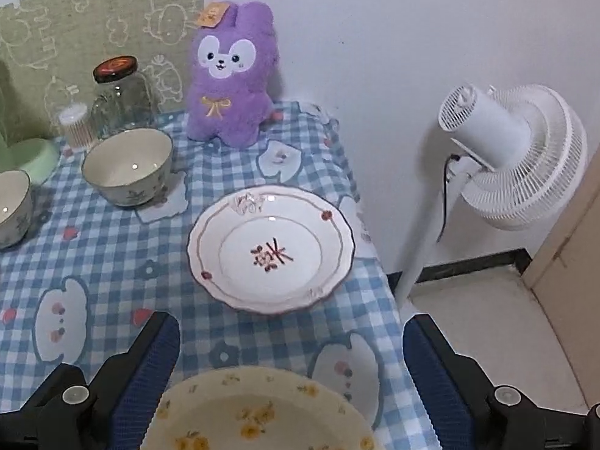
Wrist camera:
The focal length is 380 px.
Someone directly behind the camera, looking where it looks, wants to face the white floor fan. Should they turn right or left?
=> right
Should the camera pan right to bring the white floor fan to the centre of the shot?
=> yes
